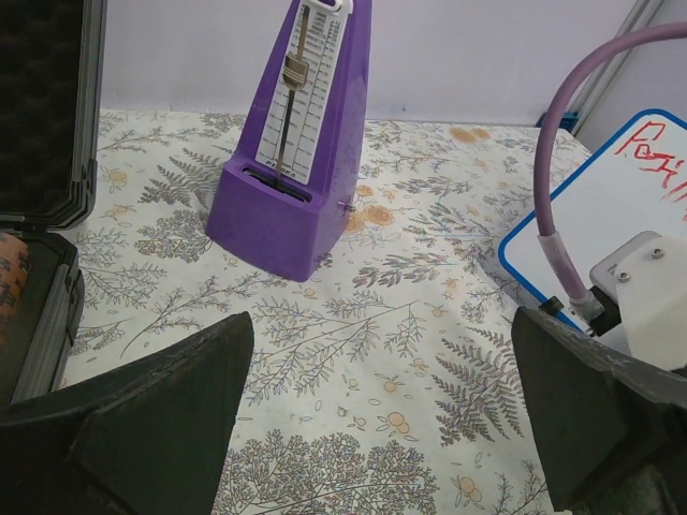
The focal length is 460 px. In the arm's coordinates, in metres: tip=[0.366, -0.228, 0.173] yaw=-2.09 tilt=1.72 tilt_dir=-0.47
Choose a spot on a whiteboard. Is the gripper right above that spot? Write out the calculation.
Whiteboard: at (662, 182)
Spot straight below the gripper: (294, 507)
Offset right in the picture ~ 0.267 m
Offset up in the picture ~ 0.257 m
Picture right, in the arm's axes = (cos(yaw), sin(yaw)) = (cos(-2.09), sin(-2.09)) = (-0.496, -0.868)
Picture up, in the arm's axes = (-sin(yaw), cos(yaw)) = (0.868, -0.496)
Move = offset right * picture right + offset up * picture up = 0.267 * (-0.496, -0.868) + 0.257 * (0.868, -0.496) = (0.091, -0.359) m
Target = tip + move = (0.366, -0.228) + (0.091, -0.359) = (0.457, -0.587) m
Length of the move = sqrt(0.091**2 + (-0.359)**2) = 0.370 m
Lined up (within 0.02 m)? 0.370 >= 0.02, so no
